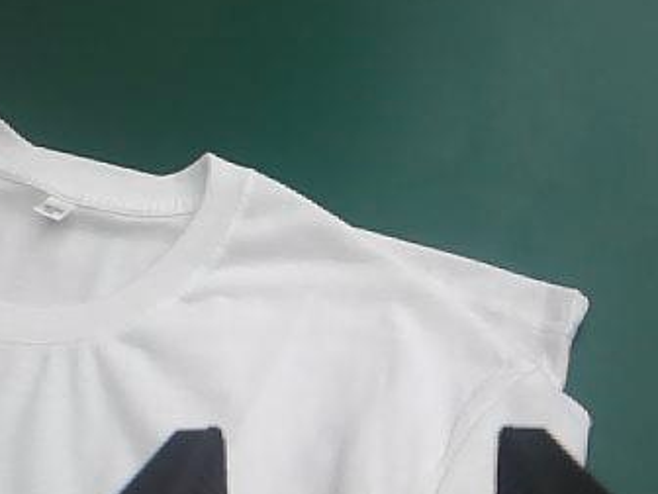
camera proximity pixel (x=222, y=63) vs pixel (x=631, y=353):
pixel (x=631, y=353)
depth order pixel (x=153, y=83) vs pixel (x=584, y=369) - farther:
pixel (x=153, y=83)
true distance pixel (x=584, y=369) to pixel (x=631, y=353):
2.4 cm
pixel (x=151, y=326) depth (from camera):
47.2 cm
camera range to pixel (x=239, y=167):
52.4 cm
